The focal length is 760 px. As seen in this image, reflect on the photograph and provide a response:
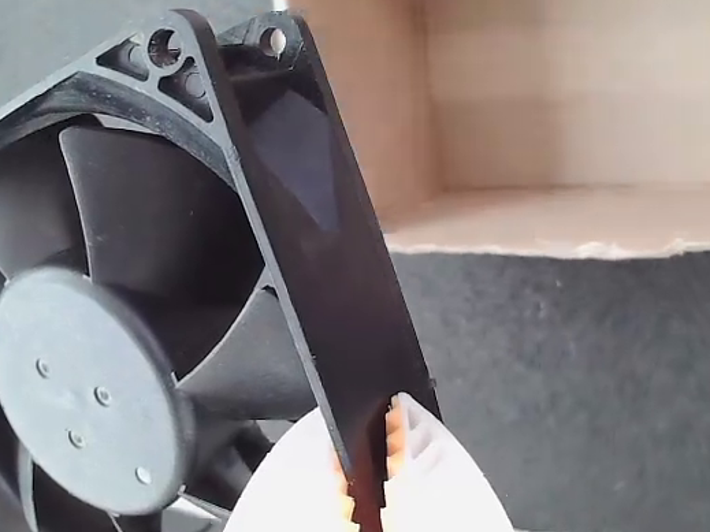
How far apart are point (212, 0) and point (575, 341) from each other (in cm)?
24.8

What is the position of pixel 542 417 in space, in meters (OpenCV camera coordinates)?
(0.086, 0.070, 0.334)

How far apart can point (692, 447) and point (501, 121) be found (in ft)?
0.544

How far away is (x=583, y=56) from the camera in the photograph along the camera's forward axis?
10.79 inches

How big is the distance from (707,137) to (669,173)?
0.073 ft

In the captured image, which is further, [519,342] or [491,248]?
[519,342]

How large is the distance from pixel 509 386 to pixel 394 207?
0.109 metres

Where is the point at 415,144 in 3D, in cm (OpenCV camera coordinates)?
(2.4, -4.9, 30.2)

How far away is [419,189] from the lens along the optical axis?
0.303 metres

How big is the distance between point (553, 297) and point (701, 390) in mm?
79

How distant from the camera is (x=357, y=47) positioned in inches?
10.66

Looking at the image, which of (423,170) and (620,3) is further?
(423,170)

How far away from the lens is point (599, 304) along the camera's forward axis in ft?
0.997

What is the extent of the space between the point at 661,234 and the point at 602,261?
9.0cm

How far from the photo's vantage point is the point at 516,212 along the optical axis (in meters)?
0.266

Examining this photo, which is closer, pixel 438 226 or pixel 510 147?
pixel 438 226

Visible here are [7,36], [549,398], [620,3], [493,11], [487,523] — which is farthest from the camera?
[7,36]

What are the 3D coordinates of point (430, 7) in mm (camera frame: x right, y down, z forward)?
(32, -111, 304)

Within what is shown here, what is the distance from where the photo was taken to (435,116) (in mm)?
316

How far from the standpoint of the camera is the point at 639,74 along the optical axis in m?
0.264

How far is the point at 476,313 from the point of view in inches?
13.32

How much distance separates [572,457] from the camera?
0.330 m

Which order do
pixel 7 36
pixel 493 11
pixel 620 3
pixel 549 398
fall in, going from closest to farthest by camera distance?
pixel 620 3, pixel 493 11, pixel 549 398, pixel 7 36
